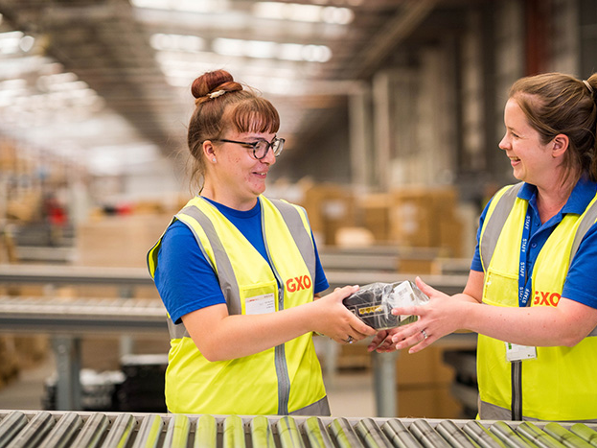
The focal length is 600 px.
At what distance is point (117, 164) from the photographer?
35.4m

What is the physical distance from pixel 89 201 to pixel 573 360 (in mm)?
11873

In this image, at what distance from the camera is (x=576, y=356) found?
153 centimetres

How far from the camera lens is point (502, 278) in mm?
1655

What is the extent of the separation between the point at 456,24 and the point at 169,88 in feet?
25.4

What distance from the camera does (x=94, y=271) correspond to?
4668 millimetres

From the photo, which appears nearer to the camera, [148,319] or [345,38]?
[148,319]

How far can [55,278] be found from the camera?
462cm

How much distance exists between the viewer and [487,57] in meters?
13.3

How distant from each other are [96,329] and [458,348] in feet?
7.61

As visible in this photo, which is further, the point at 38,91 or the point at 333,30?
the point at 38,91

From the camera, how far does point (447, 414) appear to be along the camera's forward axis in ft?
12.9

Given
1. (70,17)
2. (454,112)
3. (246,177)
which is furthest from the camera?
(454,112)

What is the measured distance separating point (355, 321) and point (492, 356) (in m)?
0.48

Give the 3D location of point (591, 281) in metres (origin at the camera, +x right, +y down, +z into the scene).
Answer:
(0.68, 0.13, 1.40)

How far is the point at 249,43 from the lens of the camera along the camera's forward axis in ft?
42.9

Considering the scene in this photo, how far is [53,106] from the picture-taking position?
17873mm

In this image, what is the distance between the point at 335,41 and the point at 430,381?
1095cm

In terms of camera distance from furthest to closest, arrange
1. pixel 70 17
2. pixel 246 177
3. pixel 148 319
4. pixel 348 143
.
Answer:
1. pixel 348 143
2. pixel 70 17
3. pixel 148 319
4. pixel 246 177

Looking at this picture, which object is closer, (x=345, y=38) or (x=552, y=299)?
(x=552, y=299)

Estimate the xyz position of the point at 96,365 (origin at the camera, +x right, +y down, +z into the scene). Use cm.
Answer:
(-185, 130, 556)

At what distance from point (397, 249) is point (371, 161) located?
1121 cm

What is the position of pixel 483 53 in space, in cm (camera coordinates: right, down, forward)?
(411, -379, 1334)
